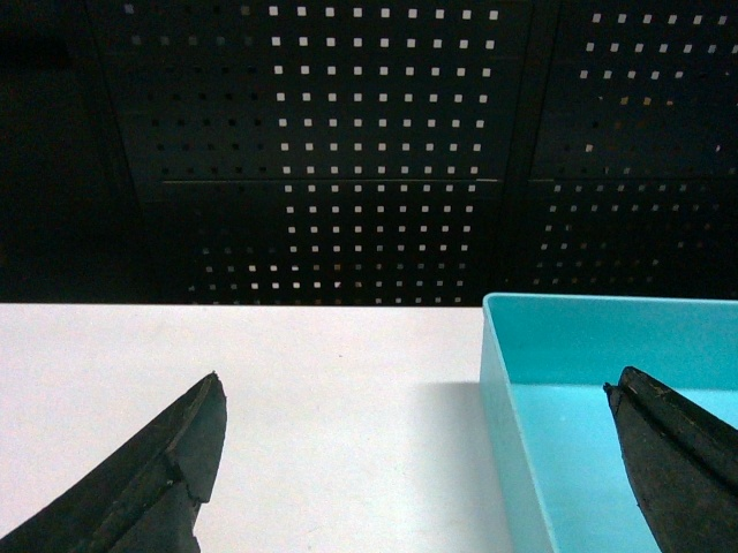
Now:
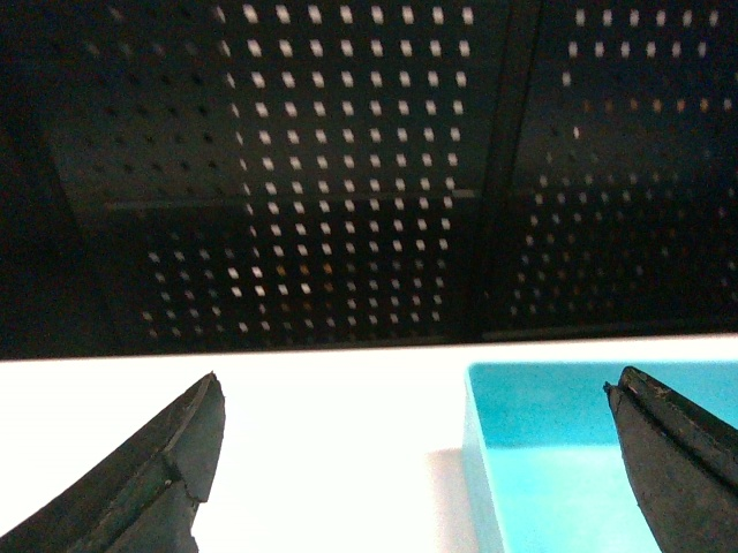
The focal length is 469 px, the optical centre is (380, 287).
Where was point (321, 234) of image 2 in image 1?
[353, 214]
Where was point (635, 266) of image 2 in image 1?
[652, 259]
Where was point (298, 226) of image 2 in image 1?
[333, 207]
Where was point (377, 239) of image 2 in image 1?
[405, 222]
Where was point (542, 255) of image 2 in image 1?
[561, 243]
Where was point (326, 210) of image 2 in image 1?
[359, 192]
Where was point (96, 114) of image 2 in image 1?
[162, 98]
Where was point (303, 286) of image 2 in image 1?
[334, 264]
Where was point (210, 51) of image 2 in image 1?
[265, 43]
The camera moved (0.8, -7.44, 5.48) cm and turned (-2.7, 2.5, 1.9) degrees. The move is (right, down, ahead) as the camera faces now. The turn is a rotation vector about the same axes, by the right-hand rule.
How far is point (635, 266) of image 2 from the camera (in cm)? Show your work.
Match in image 1: (652, 259)
Lens distortion: small
Corrected for the turn = (652, 259) rotated by (2.7, -2.5, -1.9) degrees = (625, 229)
Shift in y = 229 - 266 = -37 px
Pixels from centre = 229 - 287 = -58 px
Depth = (focal length * move down - pixels from centre * move ahead) / shift = (469 * (-7.44) - (-58) * 5.48) / (-37) = (-3489.36 - (-317.84)) / (-37) = -3171.52 / (-37) = 85.7 cm
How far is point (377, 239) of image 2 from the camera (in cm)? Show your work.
Match in image 1: (405, 222)
Lens distortion: small
Corrected for the turn = (405, 222) rotated by (2.7, -2.5, -1.9) degrees = (382, 199)
Shift in y = 199 - 239 = -40 px
Pixels from centre = 199 - 287 = -88 px
Depth = (focal length * move down - pixels from centre * move ahead) / shift = (469 * (-7.44) - (-88) * 5.48) / (-40) = (-3489.36 - (-482.24)) / (-40) = -3007.12 / (-40) = 75.2 cm
